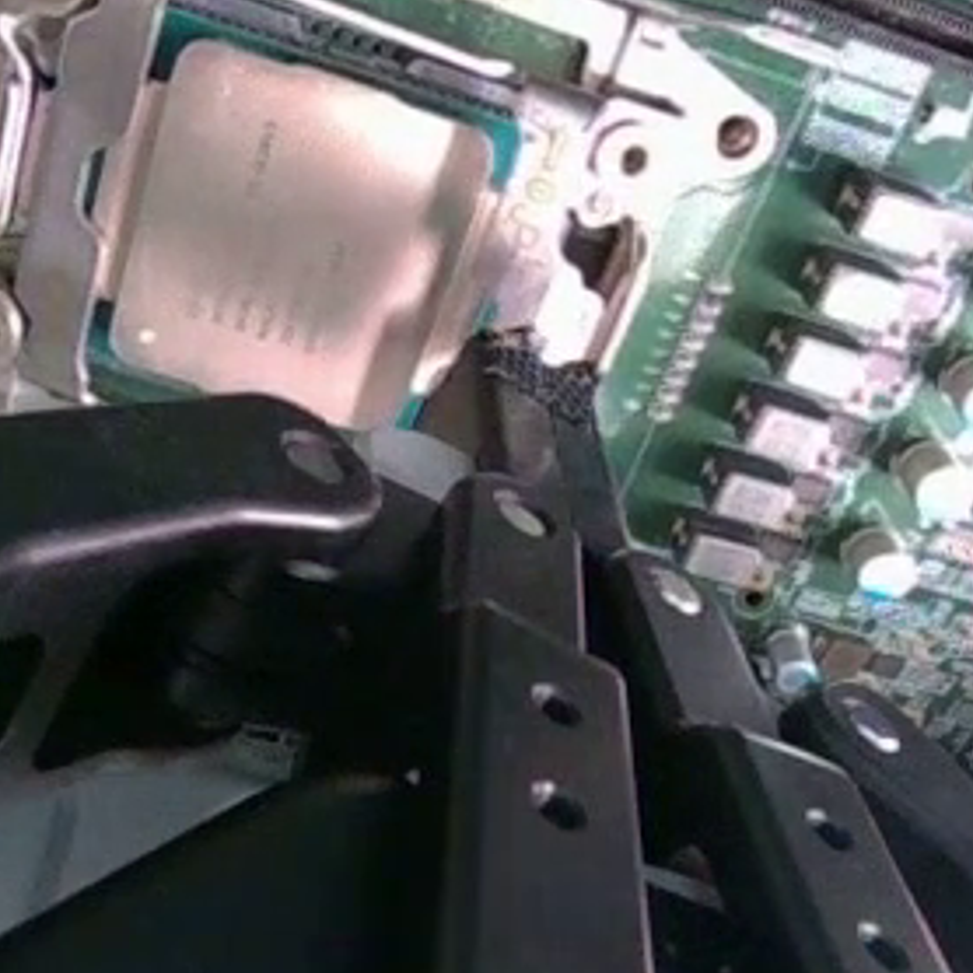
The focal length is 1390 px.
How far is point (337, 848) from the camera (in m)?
0.083
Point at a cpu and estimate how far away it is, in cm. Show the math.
Pixel: (285, 211)
Edge pixels: (131, 193), (472, 286)
Size in the image = √((472 − 131)² + (286 − 193)²) = 353 px
True size ≈ 4.2 cm
Distance from the camera = focal length × true size / size in the image = 1390 × 4.2 / 353 = 16.5 cm
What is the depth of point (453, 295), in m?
0.171
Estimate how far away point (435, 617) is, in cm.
10.5
